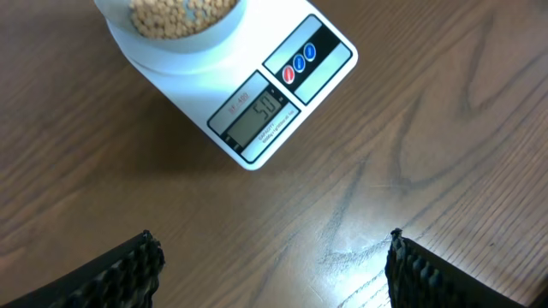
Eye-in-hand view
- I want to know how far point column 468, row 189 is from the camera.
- approximately 260 mm
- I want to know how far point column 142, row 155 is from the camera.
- approximately 267 mm
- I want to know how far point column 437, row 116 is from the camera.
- approximately 266 mm
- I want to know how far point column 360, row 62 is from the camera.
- approximately 272 mm
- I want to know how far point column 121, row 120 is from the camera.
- approximately 270 mm
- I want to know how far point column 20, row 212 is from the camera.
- approximately 263 mm
